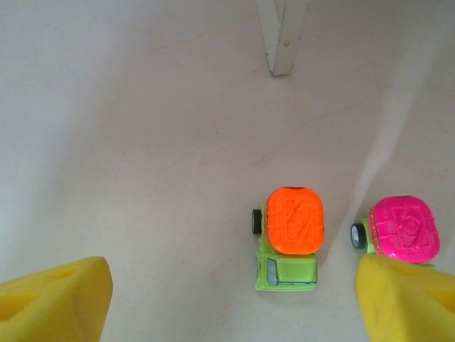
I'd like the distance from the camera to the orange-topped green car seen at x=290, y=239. 13.4 cm
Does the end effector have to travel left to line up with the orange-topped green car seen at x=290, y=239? no
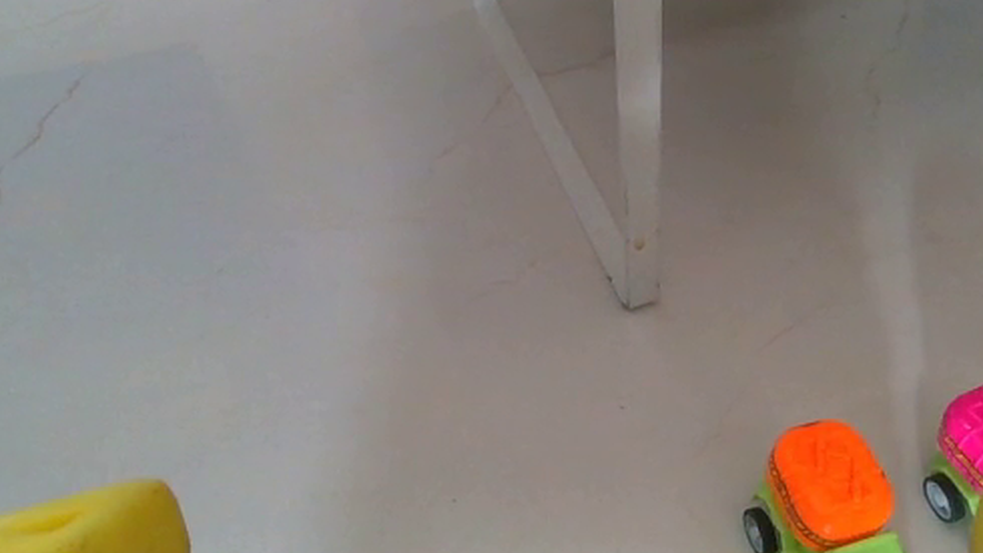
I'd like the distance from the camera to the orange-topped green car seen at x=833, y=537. 18.5 cm
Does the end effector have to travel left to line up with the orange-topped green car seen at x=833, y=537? no
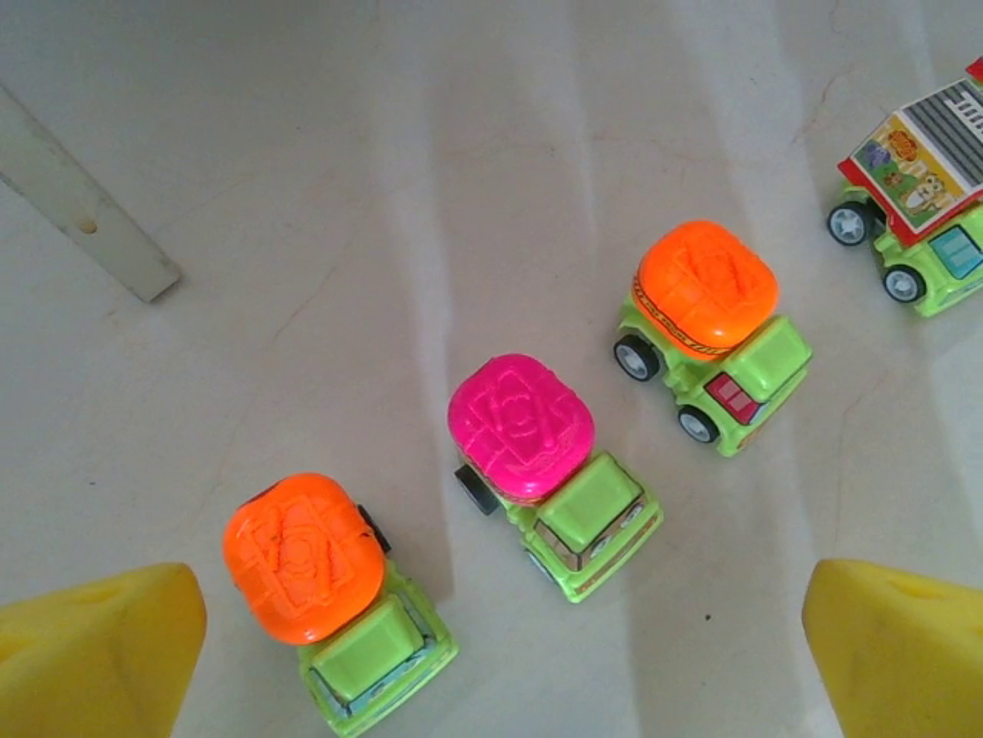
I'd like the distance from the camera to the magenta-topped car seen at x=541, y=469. 12.0 cm
